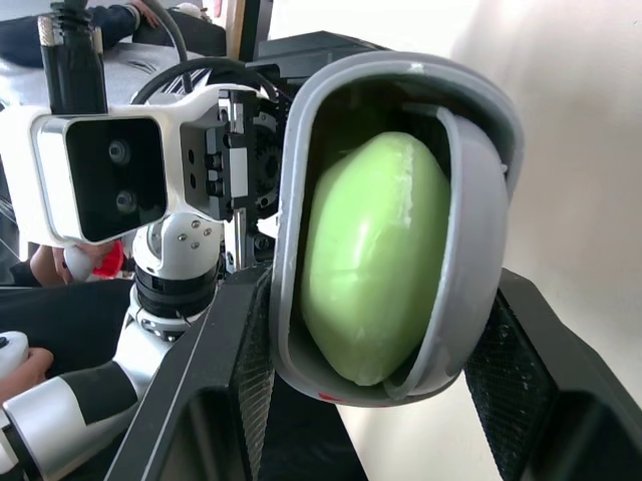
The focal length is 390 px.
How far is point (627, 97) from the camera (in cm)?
12.9
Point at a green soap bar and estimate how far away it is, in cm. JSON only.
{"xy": [375, 245], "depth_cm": 6.1}
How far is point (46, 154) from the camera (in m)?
0.114
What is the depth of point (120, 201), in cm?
13.3
